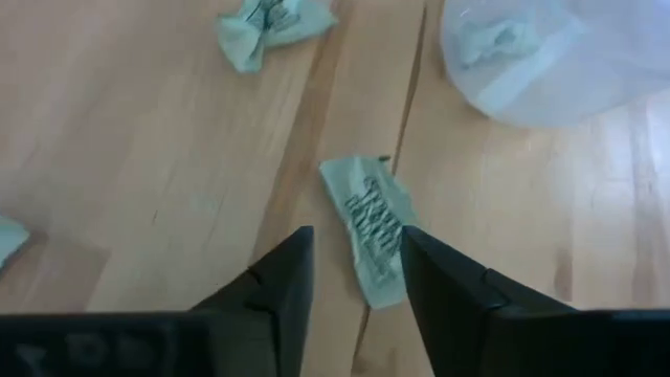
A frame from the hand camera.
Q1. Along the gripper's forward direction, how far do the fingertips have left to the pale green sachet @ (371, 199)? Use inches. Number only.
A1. 1.0

